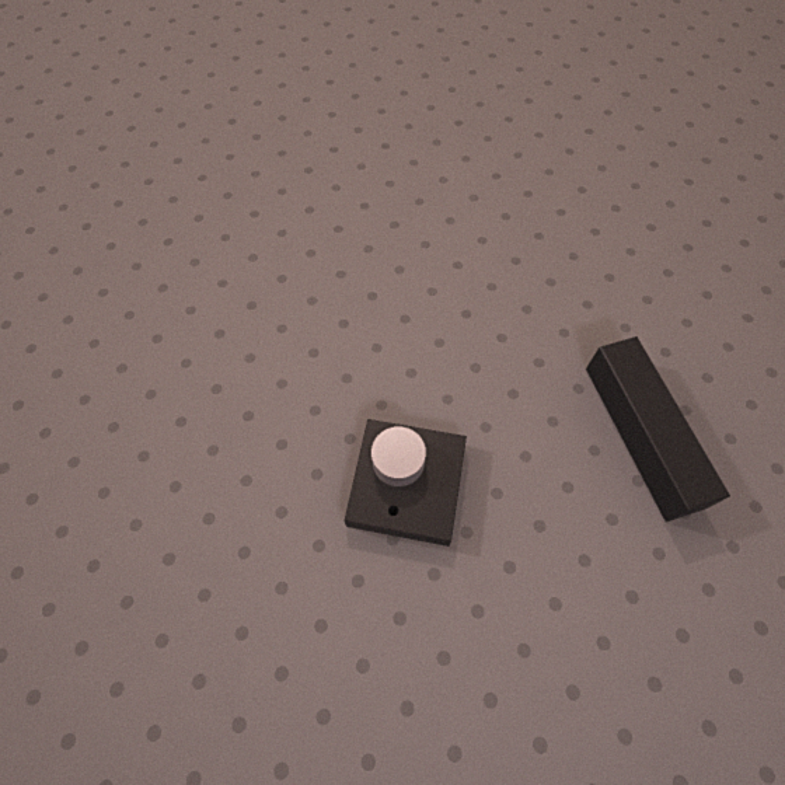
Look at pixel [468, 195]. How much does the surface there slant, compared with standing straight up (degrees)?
90
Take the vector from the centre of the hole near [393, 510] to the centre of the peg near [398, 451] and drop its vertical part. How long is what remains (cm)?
2.8
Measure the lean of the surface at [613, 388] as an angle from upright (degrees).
1
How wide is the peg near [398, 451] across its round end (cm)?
2.9
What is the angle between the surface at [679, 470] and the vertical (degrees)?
89
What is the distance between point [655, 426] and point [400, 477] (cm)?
14.1
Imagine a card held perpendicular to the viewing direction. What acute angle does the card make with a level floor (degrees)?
26
